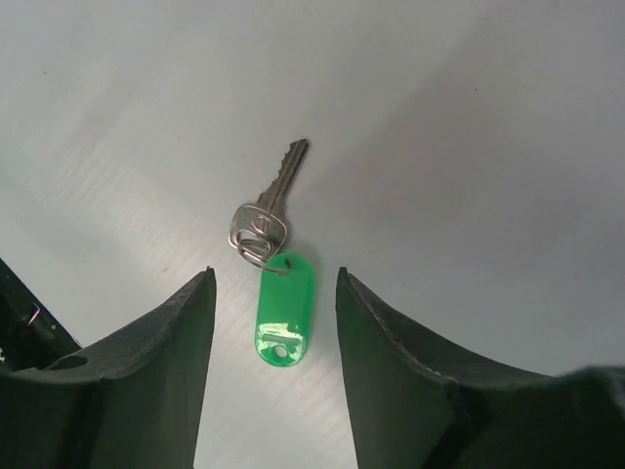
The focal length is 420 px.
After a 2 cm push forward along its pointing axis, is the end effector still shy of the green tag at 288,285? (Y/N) N.
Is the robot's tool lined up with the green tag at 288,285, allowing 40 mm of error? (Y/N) Y.
